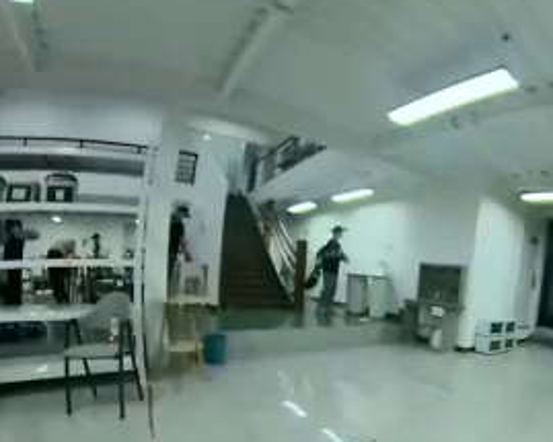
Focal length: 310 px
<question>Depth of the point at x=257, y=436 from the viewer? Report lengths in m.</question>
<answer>roughly 1.687 meters</answer>
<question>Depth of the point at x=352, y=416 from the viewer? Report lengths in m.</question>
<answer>roughly 1.854 meters</answer>
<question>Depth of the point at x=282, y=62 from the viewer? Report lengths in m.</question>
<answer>roughly 3.128 meters</answer>
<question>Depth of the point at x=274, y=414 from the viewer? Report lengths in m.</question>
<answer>roughly 1.993 meters</answer>
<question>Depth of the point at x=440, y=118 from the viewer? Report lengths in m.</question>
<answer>roughly 3.230 meters</answer>
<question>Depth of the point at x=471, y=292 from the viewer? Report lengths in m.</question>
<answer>roughly 3.640 meters</answer>
